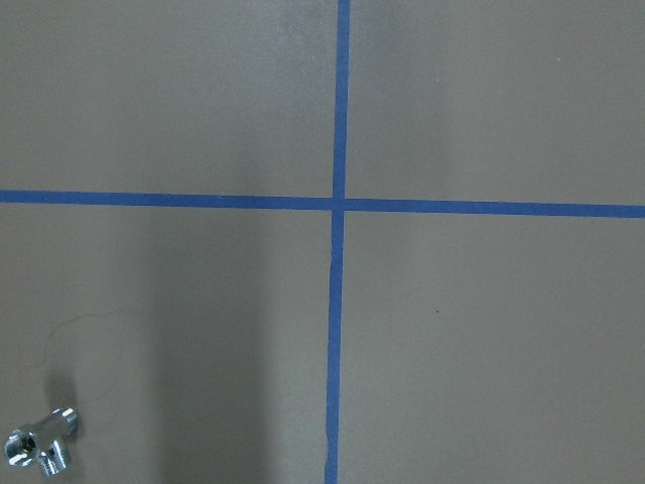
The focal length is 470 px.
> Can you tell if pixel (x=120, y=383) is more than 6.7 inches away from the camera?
yes
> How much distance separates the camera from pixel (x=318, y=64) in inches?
~14.8 inches
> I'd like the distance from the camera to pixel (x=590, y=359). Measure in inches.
~14.7 inches
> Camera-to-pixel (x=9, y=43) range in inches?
~14.8 inches
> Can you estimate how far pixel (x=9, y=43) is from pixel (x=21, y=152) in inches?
~3.5 inches
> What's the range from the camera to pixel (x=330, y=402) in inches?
~14.6 inches
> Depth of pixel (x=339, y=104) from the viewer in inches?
~14.8 inches
